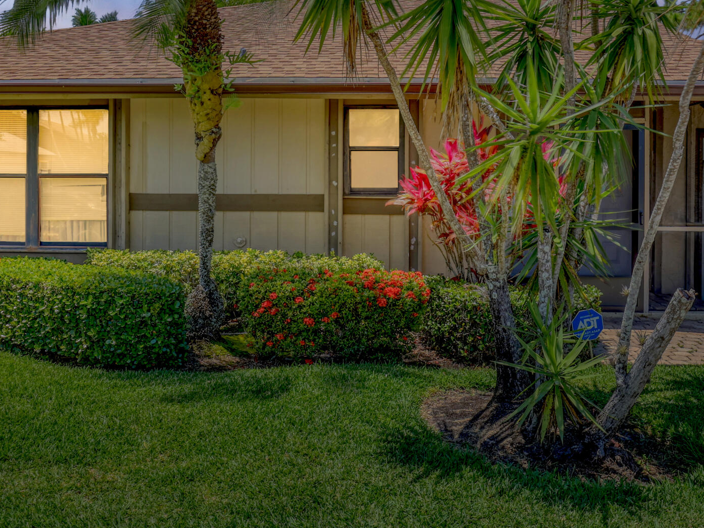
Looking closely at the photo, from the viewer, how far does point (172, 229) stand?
987 centimetres

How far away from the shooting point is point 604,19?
20.3 feet

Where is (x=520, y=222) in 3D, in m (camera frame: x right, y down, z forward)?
(1.18, -0.31, 4.88)

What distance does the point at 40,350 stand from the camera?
733cm

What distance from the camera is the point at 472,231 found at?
679cm

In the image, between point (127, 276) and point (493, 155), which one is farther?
point (127, 276)

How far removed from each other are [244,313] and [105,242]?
3.71m

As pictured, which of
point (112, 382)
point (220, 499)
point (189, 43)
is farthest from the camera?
point (189, 43)

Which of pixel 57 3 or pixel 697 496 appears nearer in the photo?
pixel 697 496

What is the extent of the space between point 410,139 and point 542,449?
5465 millimetres

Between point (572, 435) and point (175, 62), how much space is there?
5551 mm

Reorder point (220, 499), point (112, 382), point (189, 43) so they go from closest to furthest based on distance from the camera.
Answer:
point (220, 499) < point (112, 382) < point (189, 43)

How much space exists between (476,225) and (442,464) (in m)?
2.57

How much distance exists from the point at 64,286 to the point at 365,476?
3958mm

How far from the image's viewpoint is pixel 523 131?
4072mm

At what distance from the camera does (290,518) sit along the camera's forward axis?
4005 mm

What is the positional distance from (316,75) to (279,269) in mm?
2994

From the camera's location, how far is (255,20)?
466 inches

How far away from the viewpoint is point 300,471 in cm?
456

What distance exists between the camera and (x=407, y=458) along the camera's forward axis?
4.75 meters

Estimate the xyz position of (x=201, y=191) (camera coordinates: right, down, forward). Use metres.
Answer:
(-1.68, -0.84, 7.86)

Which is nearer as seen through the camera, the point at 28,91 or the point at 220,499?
the point at 220,499

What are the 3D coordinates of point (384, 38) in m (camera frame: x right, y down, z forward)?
(0.46, -3.21, 9.62)
